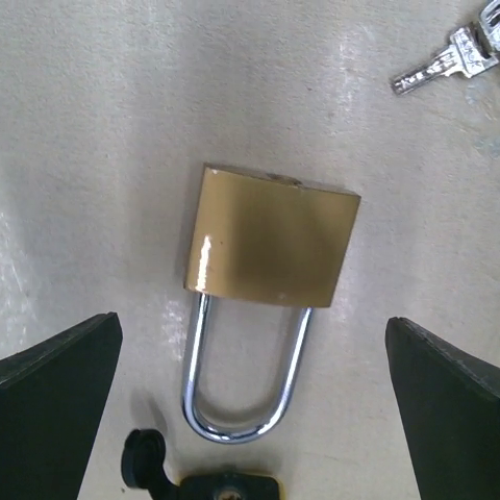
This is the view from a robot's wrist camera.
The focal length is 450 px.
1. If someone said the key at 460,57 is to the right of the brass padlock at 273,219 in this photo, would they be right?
yes
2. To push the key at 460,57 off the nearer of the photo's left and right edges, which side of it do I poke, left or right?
left
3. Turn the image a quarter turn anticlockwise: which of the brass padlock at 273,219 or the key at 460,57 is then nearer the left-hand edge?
the key
